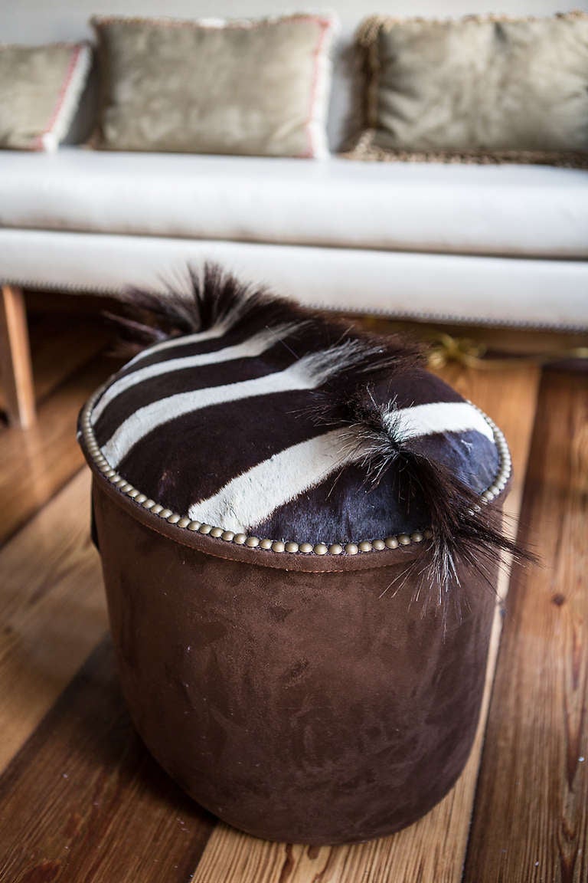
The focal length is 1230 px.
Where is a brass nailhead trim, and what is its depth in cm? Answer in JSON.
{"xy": [279, 542], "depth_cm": 111.8}
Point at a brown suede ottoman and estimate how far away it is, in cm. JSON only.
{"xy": [295, 563], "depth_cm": 111.3}
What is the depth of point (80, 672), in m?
1.56
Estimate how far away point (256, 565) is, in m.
1.13
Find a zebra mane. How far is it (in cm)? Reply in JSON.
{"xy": [347, 408], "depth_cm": 119.7}
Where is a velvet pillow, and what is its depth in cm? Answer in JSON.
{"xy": [214, 85], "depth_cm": 240.8}
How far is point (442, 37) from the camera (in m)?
2.33
